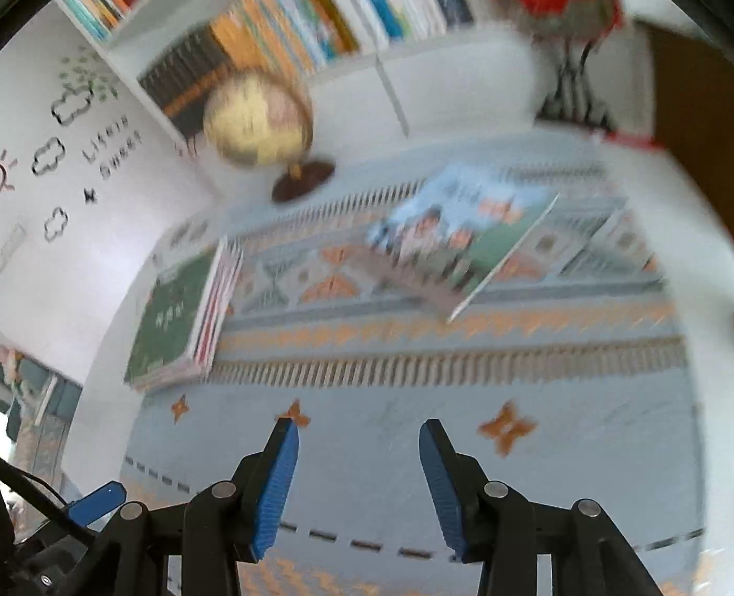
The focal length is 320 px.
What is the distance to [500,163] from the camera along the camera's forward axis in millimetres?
418

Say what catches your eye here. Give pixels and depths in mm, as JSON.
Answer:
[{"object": "globe", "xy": [258, 126], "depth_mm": 420}]

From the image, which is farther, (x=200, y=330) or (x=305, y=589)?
(x=200, y=330)

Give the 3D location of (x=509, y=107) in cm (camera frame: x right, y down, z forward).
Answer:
(26.4, -36.6, 48.7)

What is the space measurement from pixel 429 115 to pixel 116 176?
1791mm

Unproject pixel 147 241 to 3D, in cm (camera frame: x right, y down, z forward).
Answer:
(-128.1, -38.4, 157.5)

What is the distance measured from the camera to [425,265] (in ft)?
1.144

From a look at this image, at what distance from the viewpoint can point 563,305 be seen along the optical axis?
259 mm

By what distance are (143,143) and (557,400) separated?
2.306 m

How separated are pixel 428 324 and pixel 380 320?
0.050m

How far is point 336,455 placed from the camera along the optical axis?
0.256 m

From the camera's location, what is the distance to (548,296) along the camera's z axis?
270mm

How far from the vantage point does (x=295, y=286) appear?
0.416 meters

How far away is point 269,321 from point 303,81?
46.3 centimetres

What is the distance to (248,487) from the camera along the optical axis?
71 millimetres

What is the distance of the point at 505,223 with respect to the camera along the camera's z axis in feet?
1.119

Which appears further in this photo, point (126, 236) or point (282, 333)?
point (126, 236)
